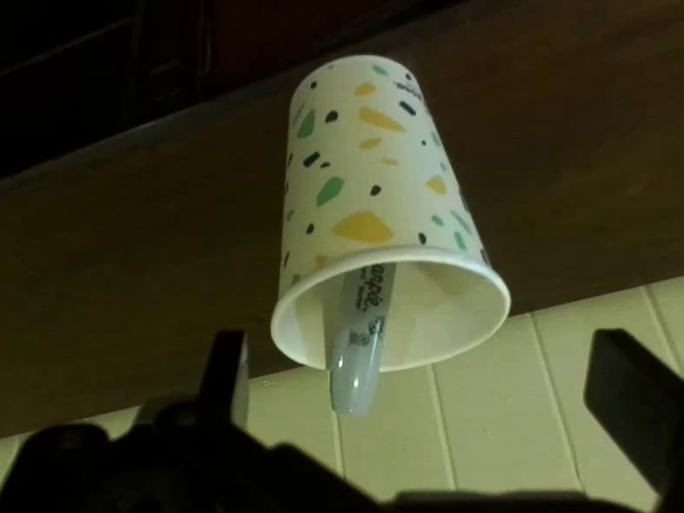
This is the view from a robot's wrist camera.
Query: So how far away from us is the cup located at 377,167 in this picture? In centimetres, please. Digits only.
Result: 22.2
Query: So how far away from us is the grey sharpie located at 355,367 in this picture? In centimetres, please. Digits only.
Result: 25.1
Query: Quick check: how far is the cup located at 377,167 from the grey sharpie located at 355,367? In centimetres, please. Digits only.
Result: 8.0
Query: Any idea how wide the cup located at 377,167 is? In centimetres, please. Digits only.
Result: 7.1
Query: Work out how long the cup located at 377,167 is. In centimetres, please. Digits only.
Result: 12.8
